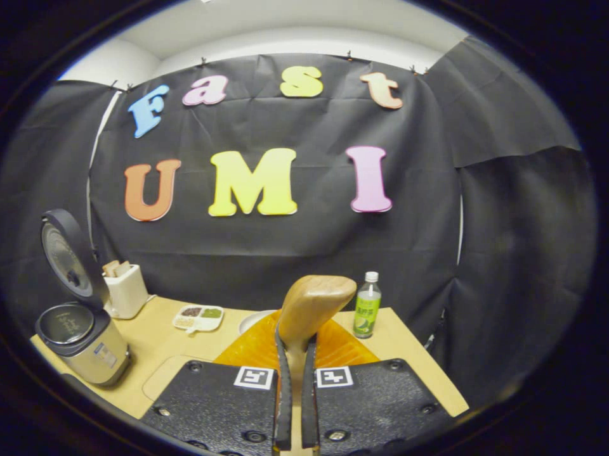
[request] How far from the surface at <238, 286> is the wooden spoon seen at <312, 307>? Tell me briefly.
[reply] ~30.1 inches
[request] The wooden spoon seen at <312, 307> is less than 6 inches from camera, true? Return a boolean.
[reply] true
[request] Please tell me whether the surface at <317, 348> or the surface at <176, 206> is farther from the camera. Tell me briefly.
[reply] The surface at <176, 206>, I'd say.
